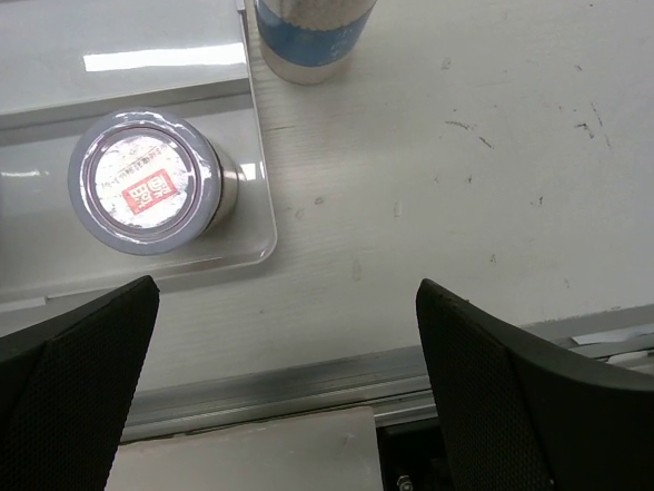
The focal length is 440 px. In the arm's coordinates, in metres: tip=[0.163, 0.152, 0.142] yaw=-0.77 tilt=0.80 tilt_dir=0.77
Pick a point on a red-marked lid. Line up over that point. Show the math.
Red-marked lid: pixel (144, 185)
Going straight down, the gripper lands at: (289, 249)
Gap right in the image ≈ -0.059 m
Gap up in the image ≈ 0.036 m
Image right, in the arm's axes = (cos(yaw), sin(yaw)) = (cos(-0.77), sin(-0.77)) = (0.718, -0.696)
Image up, in the arm's axes = (-sin(yaw), cos(yaw)) = (0.696, 0.718)
Move = gap right * image right + gap up * image up = -0.059 * (0.718, -0.696) + 0.036 * (0.696, 0.718) = (-0.017, 0.067) m
Goal = tip + move = (0.163, 0.152) + (-0.017, 0.067) = (0.146, 0.219) m
Length of the move = sqrt((-0.017)^2 + 0.067^2) = 0.069 m
Lined up before moving (within 0.02 m)? 0.069 >= 0.02, so no
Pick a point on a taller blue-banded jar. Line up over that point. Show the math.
Taller blue-banded jar: pixel (310, 18)
Going straight down, the gripper lands at: (289, 249)
Gap right in the image ≈ 0.009 m
Gap up in the image ≈ 0.103 m
Image right, in the arm's axes = (cos(yaw), sin(yaw)) = (cos(-0.77), sin(-0.77)) = (0.718, -0.696)
Image up, in the arm's axes = (-sin(yaw), cos(yaw)) = (0.696, 0.718)
Move = gap right * image right + gap up * image up = 0.009 * (0.718, -0.696) + 0.103 * (0.696, 0.718) = (0.078, 0.068) m
Goal = tip + move = (0.163, 0.152) + (0.078, 0.068) = (0.241, 0.220) m
Length of the move = sqrt(0.078^2 + 0.068^2) = 0.103 m
Lined up before moving (within 0.02 m)? 0.103 >= 0.02, so no
